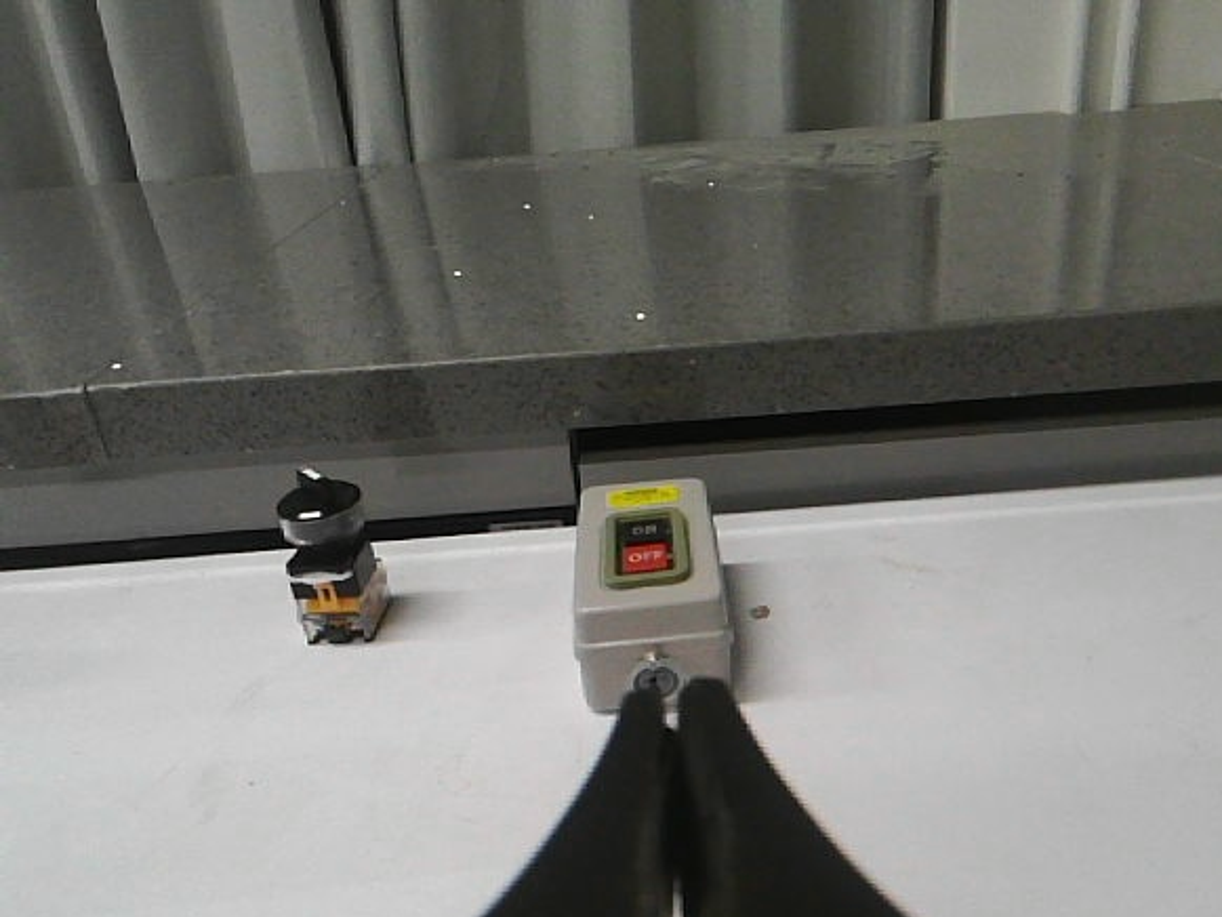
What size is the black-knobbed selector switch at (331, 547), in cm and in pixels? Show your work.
Physical size: about 7.4 cm
Opposite edges: (318, 473), (348, 640)
Size in the image = sqrt((348 - 318)^2 + (640 - 473)^2) = 170 px
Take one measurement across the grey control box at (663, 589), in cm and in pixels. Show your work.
Physical size: about 5.6 cm
Opposite edges: (573, 602), (723, 582)
Size in the image = sqrt((723 - 573)^2 + (602 - 582)^2) = 151 px
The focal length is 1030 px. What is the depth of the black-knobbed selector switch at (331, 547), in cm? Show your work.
Depth = focal length * physical size / size in the image = 1030 * 7.4 / 170 = 44.8 cm
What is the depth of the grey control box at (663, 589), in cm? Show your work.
Depth = focal length * physical size / size in the image = 1030 * 5.6 / 151 = 38.2 cm
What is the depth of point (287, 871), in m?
0.341
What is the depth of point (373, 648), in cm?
45.0
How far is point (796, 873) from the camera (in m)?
0.076
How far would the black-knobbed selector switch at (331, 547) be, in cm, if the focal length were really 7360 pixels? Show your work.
Depth = focal length * physical size / size in the image = 7360 * 7.4 / 170 = 320.4 cm
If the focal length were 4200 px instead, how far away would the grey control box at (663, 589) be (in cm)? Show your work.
Depth = focal length * physical size / size in the image = 4200 * 5.6 / 151 = 155.8 cm
